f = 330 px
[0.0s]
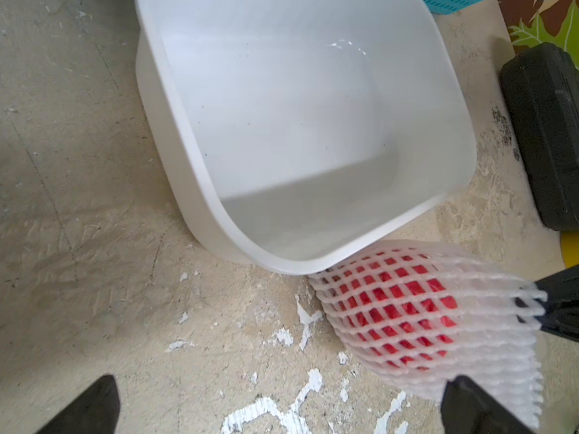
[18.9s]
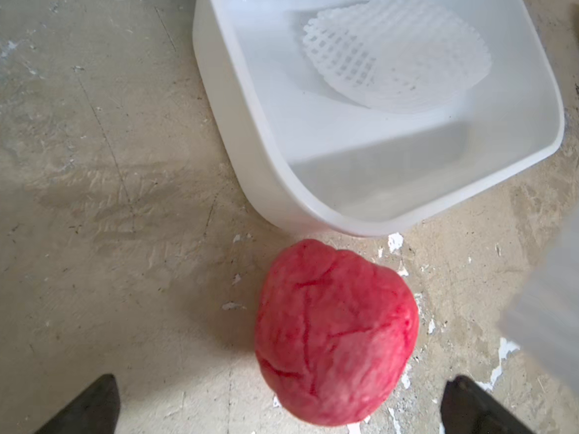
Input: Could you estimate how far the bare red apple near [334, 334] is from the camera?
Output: approximately 12.4 cm
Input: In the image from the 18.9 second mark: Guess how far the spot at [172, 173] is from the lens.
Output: approximately 16.8 cm
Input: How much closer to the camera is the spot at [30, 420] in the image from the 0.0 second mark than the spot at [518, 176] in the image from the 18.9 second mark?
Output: 17.9 cm
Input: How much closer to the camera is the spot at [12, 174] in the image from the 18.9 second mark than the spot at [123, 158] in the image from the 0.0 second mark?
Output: 3.8 cm
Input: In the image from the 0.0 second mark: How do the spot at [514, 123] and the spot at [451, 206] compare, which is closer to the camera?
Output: the spot at [451, 206]
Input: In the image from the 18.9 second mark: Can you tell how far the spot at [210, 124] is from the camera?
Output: approximately 18.2 cm
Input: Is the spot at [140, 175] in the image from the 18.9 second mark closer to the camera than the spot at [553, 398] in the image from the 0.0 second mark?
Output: yes
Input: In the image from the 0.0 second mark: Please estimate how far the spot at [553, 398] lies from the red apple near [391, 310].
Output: approximately 37.3 cm
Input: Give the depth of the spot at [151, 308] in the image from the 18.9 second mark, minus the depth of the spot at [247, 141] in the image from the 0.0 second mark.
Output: -6.8 cm
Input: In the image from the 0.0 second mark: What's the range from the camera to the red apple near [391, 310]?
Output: approximately 18.2 cm
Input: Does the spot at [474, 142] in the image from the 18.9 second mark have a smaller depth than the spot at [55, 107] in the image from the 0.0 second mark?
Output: no
